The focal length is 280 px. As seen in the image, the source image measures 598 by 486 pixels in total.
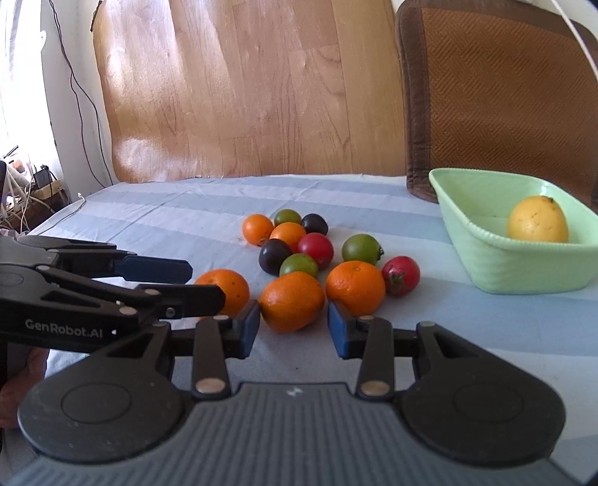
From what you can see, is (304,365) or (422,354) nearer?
(422,354)

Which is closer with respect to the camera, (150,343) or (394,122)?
(150,343)

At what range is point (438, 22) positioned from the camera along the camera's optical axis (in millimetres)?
249

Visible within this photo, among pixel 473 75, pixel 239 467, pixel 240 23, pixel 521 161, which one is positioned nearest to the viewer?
pixel 239 467

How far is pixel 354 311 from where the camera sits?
0.161 m

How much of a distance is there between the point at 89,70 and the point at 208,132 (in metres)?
0.533

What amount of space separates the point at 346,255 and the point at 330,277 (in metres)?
0.046

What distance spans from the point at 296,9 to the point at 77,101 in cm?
72.4

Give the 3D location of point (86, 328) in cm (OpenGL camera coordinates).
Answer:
(-7.6, -3.2, -7.9)

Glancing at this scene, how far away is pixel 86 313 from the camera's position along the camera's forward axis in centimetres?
7.8

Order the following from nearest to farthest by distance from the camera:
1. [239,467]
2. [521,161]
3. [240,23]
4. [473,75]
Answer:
[239,467]
[473,75]
[521,161]
[240,23]

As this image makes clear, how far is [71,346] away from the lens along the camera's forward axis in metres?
0.075

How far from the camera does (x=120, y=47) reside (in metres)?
0.487

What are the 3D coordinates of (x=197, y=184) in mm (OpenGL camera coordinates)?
(-188, 111, -527)

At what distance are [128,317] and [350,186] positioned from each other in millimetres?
379

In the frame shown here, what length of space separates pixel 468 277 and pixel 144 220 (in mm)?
412

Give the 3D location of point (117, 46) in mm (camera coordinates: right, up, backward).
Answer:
(-457, 508, -488)

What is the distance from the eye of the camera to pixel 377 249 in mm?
206

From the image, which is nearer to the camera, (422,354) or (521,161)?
(422,354)

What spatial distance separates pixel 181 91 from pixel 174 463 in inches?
24.73

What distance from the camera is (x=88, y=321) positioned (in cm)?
7.9

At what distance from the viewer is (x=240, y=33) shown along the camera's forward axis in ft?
1.287

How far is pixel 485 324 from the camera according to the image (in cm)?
14.5
